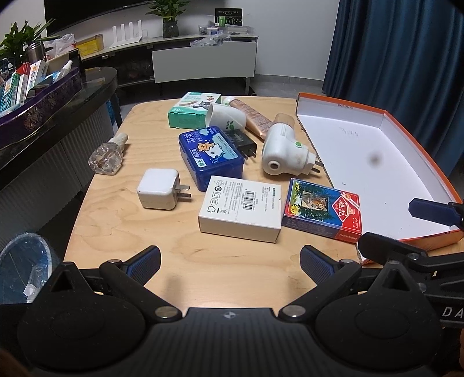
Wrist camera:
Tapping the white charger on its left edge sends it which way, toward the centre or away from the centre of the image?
toward the centre
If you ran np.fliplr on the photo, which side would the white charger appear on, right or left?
right
